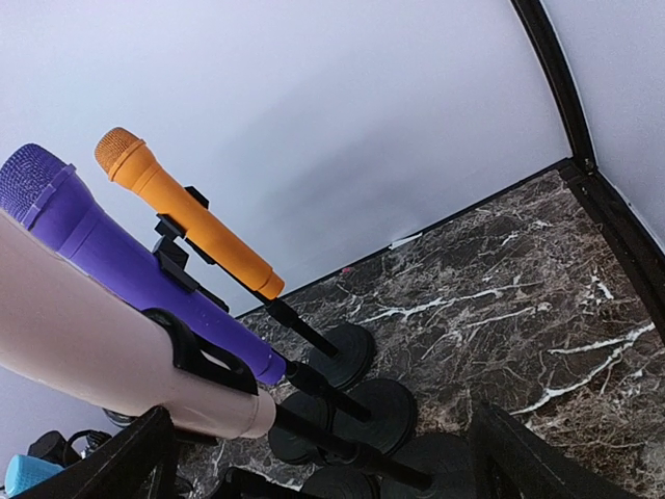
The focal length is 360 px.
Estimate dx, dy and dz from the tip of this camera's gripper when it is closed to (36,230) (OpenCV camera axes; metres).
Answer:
(-0.148, -0.062, 0.049)

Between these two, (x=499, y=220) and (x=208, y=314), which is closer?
(x=208, y=314)

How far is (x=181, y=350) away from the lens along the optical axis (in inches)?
4.00

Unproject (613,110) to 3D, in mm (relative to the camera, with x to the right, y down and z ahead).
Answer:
(340, -164, 298)

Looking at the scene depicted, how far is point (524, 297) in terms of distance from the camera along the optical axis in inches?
14.42

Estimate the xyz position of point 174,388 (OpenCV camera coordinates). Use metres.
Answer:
(-0.045, 0.042, 0.096)

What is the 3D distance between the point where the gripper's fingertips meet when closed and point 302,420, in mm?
114

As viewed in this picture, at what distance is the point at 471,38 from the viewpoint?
0.383 m

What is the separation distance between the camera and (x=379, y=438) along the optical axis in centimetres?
35.1

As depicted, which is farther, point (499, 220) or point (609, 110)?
point (499, 220)

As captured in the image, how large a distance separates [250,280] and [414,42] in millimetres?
359

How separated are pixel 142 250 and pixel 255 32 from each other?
0.366 metres

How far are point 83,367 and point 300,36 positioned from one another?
1.510ft

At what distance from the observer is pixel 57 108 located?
1.624 ft

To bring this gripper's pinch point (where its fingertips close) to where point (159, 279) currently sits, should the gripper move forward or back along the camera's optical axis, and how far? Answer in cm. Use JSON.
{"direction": "forward", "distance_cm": 10.0}

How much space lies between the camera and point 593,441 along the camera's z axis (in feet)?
0.709

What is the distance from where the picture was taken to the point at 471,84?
426mm

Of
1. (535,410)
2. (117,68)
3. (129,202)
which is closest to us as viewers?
(535,410)

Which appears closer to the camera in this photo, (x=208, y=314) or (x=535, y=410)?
(x=208, y=314)

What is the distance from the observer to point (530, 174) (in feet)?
1.634

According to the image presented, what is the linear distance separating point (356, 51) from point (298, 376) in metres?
0.397

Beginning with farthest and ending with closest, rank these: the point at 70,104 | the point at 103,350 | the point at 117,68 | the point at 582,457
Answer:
the point at 70,104, the point at 117,68, the point at 582,457, the point at 103,350

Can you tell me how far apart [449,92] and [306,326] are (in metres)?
0.372

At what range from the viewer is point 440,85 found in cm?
43.4

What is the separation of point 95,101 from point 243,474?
0.596m

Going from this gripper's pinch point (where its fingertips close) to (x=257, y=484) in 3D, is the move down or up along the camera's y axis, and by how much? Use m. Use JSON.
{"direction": "down", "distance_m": 0.152}

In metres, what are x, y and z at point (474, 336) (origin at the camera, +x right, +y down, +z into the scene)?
(0.175, 0.100, 0.381)
